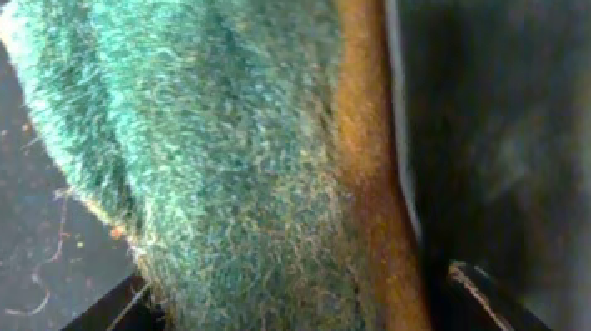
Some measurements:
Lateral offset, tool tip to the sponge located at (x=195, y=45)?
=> Measured sideways from the fingers, the position of the sponge located at (x=195, y=45) is 0.6 in left.
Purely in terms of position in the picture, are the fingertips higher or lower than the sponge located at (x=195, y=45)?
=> In the picture, the fingertips appear lower than the sponge located at (x=195, y=45).
